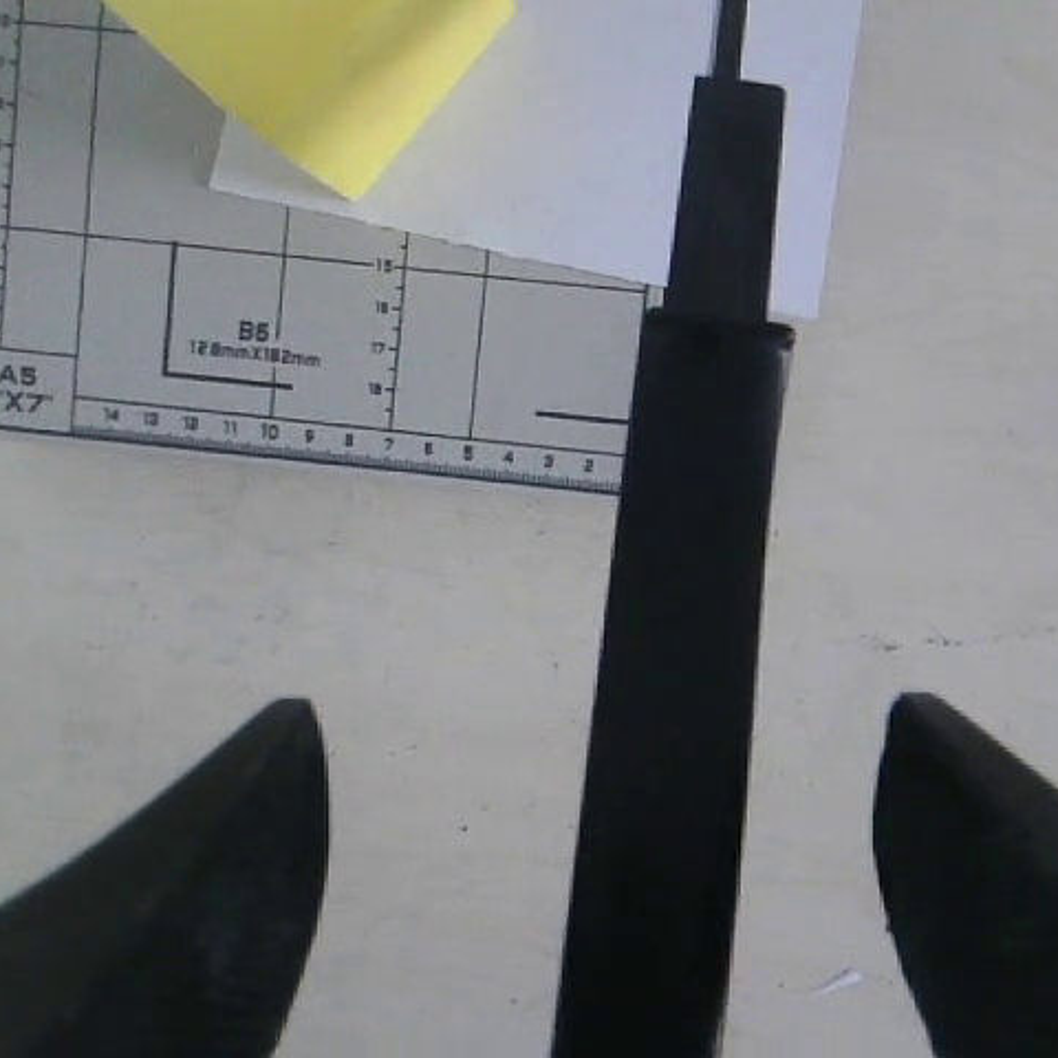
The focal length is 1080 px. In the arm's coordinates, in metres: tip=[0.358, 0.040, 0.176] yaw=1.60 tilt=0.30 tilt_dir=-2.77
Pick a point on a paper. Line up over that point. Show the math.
Paper: pixel (549, 159)
Going straight down, the gripper lands at: (661, 548)
Error right in the image ~ -0.028 m
Error up in the image ~ 0.098 m
Image right, in the arm's axes = (cos(yaw), sin(yaw)) = (cos(1.60), sin(1.60)) = (-0.029, 1.000)
Image up, in the arm's axes = (-sin(yaw), cos(yaw)) = (-1.000, -0.029)
Move = error right * image right + error up * image up = -0.028 * (-0.029, 1.000) + 0.098 * (-1.000, -0.029) = (-0.097, -0.031) m
Goal = tip + move = (0.358, 0.040) + (-0.097, -0.031) = (0.261, 0.009) m
Length of the move = sqrt((-0.097)**2 + (-0.031)**2) = 0.102 m
Lined up before the move (within 0.02 m)? 0.102 >= 0.02, so no
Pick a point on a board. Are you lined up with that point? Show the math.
Board: pixel (148, 307)
Going straight down, the gripper lands at: (661, 548)
Error right in the image ~ -0.127 m
Error up in the image ~ 0.062 m
Image right, in the arm's axes = (cos(yaw), sin(yaw)) = (cos(1.60), sin(1.60)) = (-0.029, 1.000)
Image up, in the arm's axes = (-sin(yaw), cos(yaw)) = (-1.000, -0.029)
Move = error right * image right + error up * image up = -0.127 * (-0.029, 1.000) + 0.062 * (-1.000, -0.029) = (-0.058, -0.129) m
Goal = tip + move = (0.358, 0.040) + (-0.058, -0.129) = (0.300, -0.089) m
Length of the move = sqrt((-0.058)**2 + (-0.129)**2) = 0.141 m
Lined up (within 0.02 m)? 0.141 >= 0.02, so no
